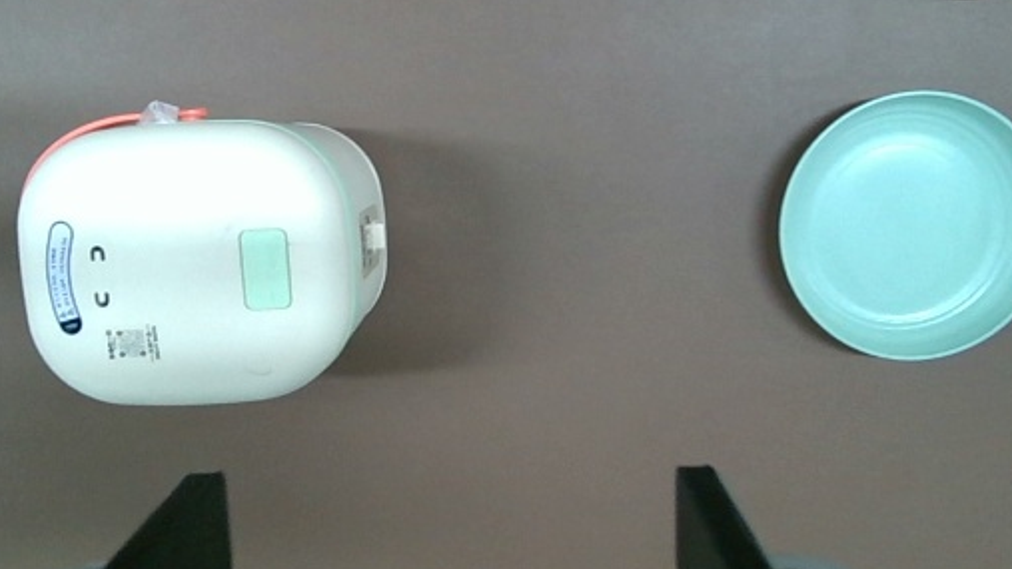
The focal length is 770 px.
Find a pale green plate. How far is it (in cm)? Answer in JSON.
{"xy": [917, 224], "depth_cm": 57.3}
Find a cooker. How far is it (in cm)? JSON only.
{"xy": [190, 260], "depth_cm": 41.7}
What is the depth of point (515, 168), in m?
0.592
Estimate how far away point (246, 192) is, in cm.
41.4
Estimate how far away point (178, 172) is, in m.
0.415
